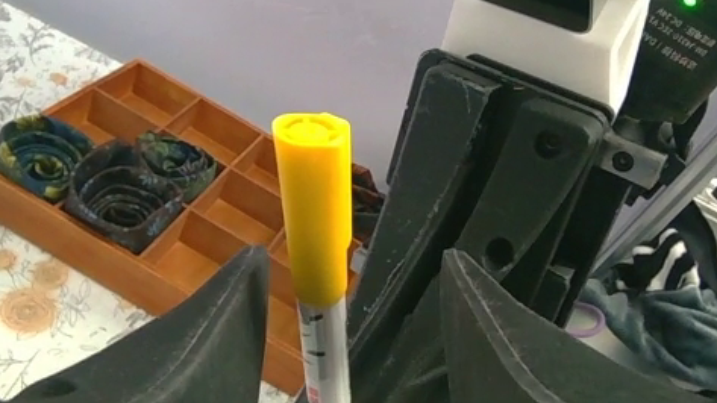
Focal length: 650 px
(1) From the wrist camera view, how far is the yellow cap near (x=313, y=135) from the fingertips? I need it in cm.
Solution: about 4.4 centimeters
